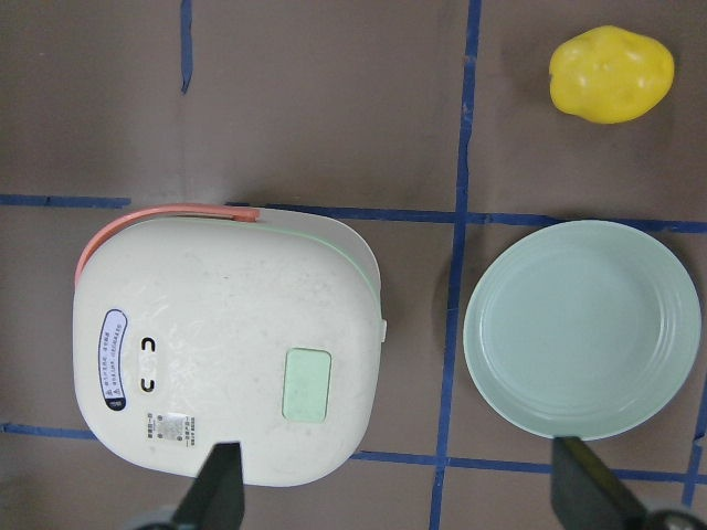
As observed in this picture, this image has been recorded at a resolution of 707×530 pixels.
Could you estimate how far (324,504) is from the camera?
20.62 inches

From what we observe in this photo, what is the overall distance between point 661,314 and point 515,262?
0.137 metres

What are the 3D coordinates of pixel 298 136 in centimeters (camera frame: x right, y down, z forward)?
(-5.0, -11.3, 45.2)

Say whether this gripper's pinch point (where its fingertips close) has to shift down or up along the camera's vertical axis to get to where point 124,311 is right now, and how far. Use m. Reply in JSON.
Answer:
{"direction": "up", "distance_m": 0.031}

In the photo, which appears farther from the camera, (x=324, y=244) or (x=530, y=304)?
(x=530, y=304)

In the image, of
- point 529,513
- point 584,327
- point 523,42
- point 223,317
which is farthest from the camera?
point 529,513

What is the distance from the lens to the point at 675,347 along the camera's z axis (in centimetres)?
44.9

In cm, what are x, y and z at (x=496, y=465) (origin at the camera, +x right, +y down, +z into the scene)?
(13.7, 19.5, 50.0)

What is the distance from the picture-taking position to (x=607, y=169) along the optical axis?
1.435 ft

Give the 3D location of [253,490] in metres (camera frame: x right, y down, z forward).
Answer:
(-0.105, 0.232, 0.527)

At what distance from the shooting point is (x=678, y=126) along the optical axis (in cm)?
42.6

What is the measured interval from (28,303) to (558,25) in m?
0.548

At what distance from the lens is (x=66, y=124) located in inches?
18.37

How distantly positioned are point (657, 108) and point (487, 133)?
0.140 meters

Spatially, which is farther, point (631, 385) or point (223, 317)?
point (631, 385)

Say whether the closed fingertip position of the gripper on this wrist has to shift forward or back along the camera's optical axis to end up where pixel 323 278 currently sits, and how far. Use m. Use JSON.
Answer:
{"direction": "forward", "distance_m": 0.129}

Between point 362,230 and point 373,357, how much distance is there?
0.181 meters

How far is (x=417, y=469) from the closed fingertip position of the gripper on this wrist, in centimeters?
38.0

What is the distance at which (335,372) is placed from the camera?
29.5cm

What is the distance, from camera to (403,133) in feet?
1.459

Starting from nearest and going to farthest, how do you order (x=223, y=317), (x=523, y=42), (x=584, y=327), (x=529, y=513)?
(x=223, y=317) < (x=523, y=42) < (x=584, y=327) < (x=529, y=513)

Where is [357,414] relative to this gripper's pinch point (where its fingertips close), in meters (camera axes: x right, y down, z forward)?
(-0.011, 0.031, 0.146)

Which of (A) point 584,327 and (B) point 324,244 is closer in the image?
(B) point 324,244

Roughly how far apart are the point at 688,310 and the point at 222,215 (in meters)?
0.392

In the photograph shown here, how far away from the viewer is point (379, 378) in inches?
19.37

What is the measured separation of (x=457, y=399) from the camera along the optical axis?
0.490 meters

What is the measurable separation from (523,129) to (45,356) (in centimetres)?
50.5
